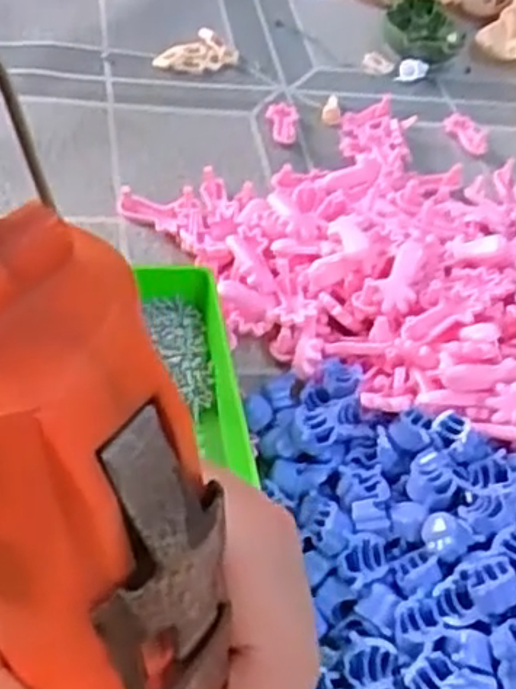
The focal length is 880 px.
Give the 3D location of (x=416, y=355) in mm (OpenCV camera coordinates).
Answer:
(71, 5, 405)

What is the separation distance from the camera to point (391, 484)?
375 mm

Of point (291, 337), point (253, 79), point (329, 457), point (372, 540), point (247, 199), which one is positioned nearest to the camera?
point (372, 540)

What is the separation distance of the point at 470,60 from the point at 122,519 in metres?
0.625

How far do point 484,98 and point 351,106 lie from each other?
0.117 meters

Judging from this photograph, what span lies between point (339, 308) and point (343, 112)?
0.206 metres

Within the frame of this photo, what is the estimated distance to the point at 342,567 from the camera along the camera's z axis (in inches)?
13.43

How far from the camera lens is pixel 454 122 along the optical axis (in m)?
0.592

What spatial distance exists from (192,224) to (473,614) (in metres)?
0.241

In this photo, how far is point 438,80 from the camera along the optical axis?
0.641 m

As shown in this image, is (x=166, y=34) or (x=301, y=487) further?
(x=166, y=34)

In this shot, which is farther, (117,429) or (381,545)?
(381,545)

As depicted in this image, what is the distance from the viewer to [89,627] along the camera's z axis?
4.89 inches

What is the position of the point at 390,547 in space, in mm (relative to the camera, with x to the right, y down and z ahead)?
(51, 79, 347)

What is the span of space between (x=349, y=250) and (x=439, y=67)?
27.3 cm

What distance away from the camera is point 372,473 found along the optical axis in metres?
0.375

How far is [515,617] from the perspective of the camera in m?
0.321

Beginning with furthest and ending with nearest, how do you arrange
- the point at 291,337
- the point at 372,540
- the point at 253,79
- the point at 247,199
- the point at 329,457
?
1. the point at 253,79
2. the point at 247,199
3. the point at 291,337
4. the point at 329,457
5. the point at 372,540

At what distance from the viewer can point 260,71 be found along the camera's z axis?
23.57 inches

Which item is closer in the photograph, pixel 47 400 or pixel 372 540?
pixel 47 400

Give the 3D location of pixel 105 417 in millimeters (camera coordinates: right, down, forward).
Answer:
(-17, 8, 97)

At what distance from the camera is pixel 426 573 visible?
13.19 inches

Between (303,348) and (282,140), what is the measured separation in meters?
0.181
